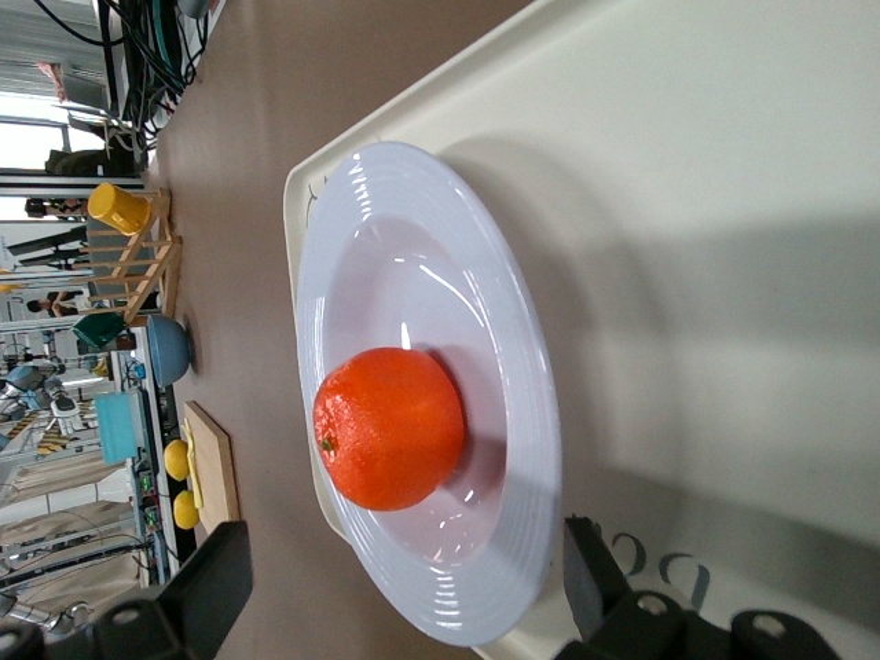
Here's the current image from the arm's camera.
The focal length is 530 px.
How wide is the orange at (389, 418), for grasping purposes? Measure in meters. 0.065
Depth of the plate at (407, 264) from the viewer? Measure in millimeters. 264
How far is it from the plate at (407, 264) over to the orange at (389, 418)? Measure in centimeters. 8.2
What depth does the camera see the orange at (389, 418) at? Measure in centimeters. 22.0
